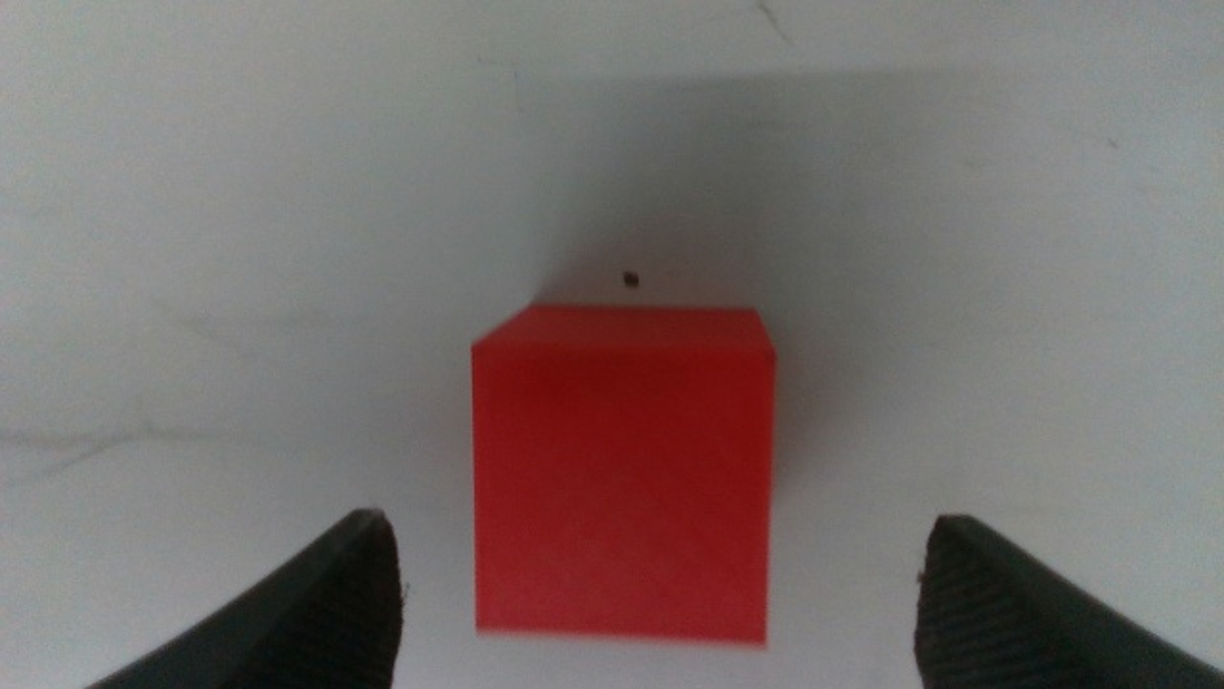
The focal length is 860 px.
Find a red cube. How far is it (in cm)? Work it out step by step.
Location: (622, 393)
Edge pixels: (475, 468), (769, 477)
Span in pixels = sqrt((769 - 475)**2 + (477 - 468)**2) = 294 px
Physical span ~ 4.9 cm
Depth = focal length * physical span / span in pixels = 860 * 4.9 / 294 = 14.3 cm
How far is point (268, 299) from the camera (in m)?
0.195
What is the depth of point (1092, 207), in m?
0.177
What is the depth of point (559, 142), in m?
0.185
